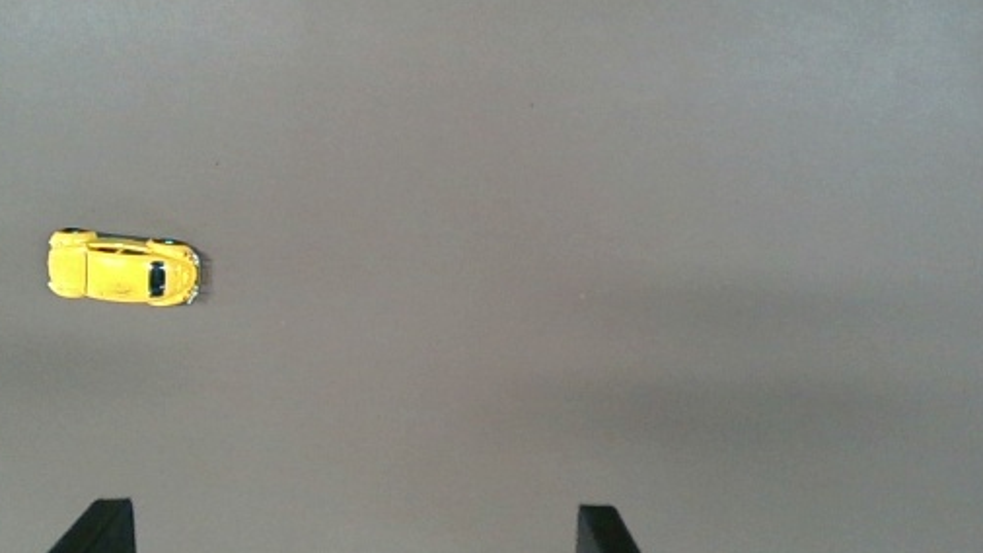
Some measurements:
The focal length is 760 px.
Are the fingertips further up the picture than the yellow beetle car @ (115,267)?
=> no
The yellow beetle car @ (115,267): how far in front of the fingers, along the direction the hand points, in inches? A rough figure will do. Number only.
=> 14
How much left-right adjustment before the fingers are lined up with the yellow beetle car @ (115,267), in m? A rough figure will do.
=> 0.19 left
